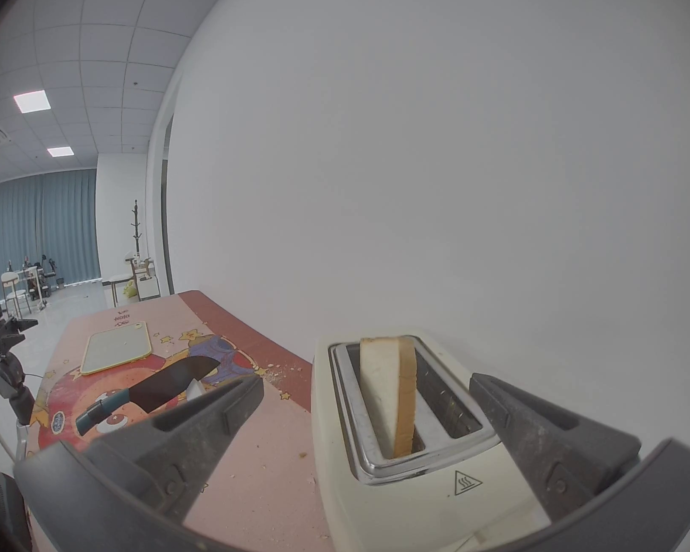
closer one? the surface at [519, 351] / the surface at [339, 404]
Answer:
surface at [339, 404]
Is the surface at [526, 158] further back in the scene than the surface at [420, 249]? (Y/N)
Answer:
N
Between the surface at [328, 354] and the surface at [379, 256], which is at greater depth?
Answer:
surface at [379, 256]
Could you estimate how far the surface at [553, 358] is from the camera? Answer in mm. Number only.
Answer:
166
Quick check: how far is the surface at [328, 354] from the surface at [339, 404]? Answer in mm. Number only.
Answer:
70
